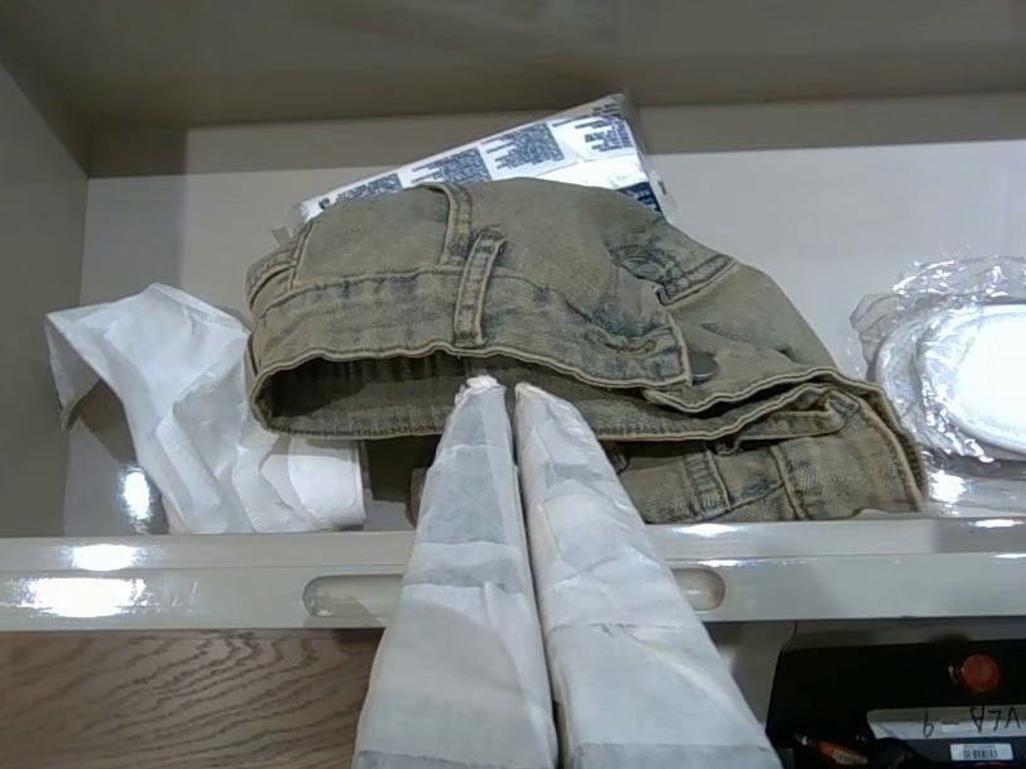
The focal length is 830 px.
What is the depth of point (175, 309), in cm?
42.2
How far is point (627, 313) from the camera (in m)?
0.35
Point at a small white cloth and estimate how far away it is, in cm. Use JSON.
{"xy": [250, 481], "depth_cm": 40.0}
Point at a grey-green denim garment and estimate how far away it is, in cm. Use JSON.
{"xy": [514, 279], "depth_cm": 32.8}
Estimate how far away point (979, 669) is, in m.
0.56
